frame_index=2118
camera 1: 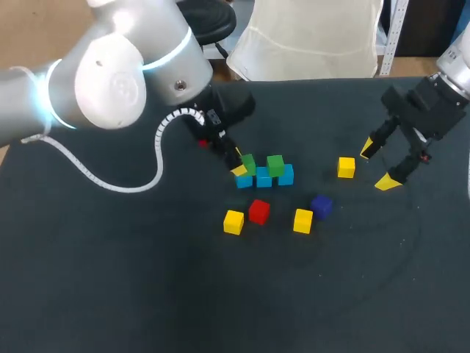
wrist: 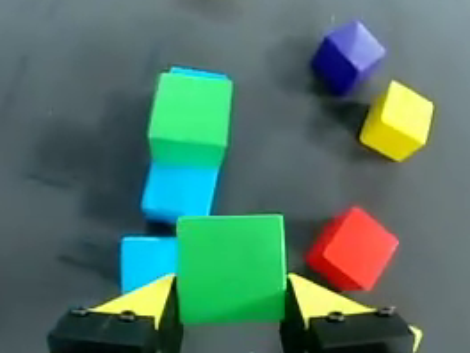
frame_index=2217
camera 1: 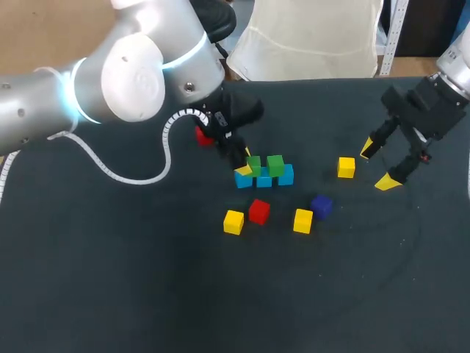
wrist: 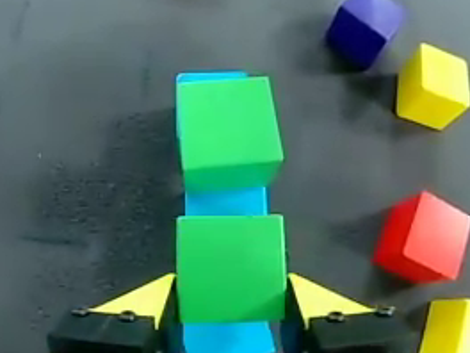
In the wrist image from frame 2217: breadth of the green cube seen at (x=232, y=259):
3.0 cm
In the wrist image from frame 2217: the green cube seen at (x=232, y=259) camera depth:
9.9 cm
